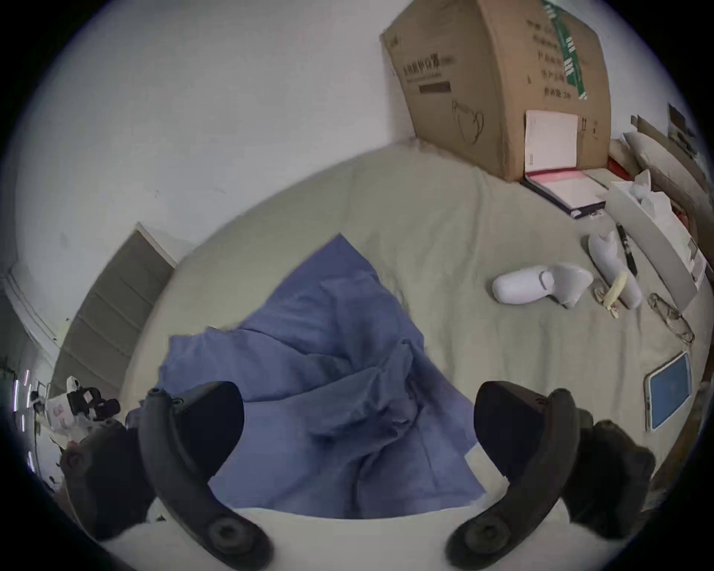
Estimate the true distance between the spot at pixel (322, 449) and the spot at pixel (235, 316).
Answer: Best guess: 12.5 inches.
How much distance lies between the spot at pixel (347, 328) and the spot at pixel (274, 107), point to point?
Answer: Straight line: 35.7 inches.
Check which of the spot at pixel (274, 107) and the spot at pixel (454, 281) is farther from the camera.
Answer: the spot at pixel (274, 107)
